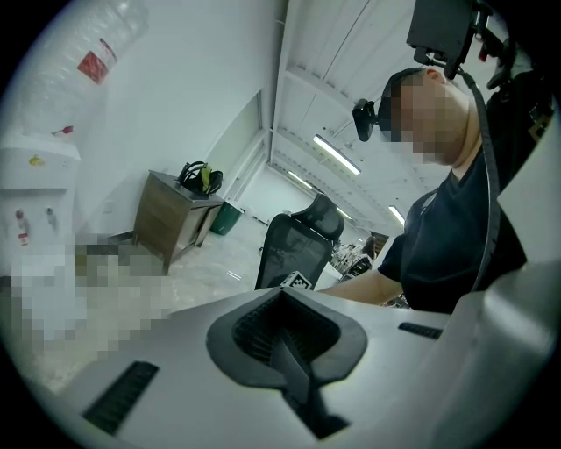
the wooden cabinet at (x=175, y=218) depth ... 850mm
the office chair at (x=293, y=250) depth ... 664mm
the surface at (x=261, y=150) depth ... 4207mm
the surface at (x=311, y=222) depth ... 705mm
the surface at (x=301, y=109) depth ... 2110mm
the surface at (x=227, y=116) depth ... 1347mm
